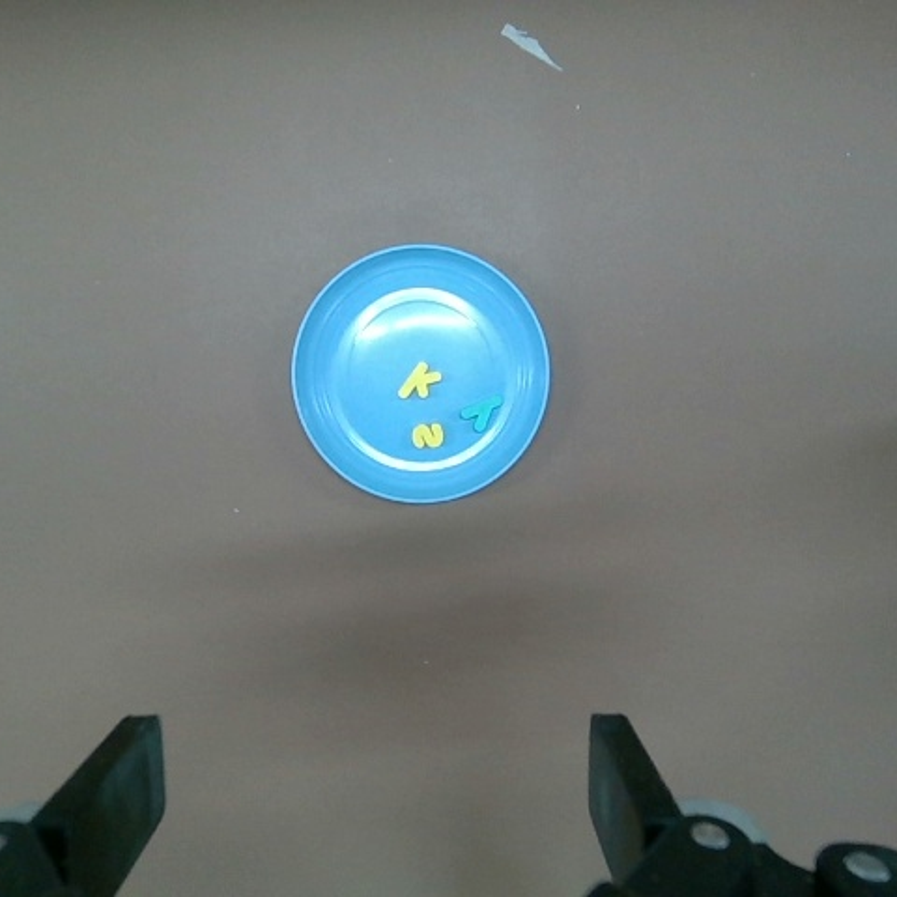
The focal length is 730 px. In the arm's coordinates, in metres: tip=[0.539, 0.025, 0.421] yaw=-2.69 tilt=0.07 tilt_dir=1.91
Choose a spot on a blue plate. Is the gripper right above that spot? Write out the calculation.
Blue plate: pixel (421, 350)
Where the gripper would land: (415, 455)
Offset right in the picture ≈ 0.006 m
Offset up in the picture ≈ 0.081 m
Picture right, in the arm's axes = (cos(yaw), sin(yaw)) = (cos(-2.69), sin(-2.69)) = (-0.900, -0.436)
Picture up, in the arm's axes = (-sin(yaw), cos(yaw)) = (0.436, -0.900)
Move = offset right × picture right + offset up × picture up = 0.006 × (-0.900, -0.436) + 0.081 × (0.436, -0.900) = (0.030, -0.076) m
Goal = tip + move = (0.539, 0.025) + (0.030, -0.076) = (0.569, -0.051) m
Length of the move = √(0.030² + (-0.076)²) = 0.082 m
Lined up (within 0.02 m)? 0.082 ≥ 0.02, so no
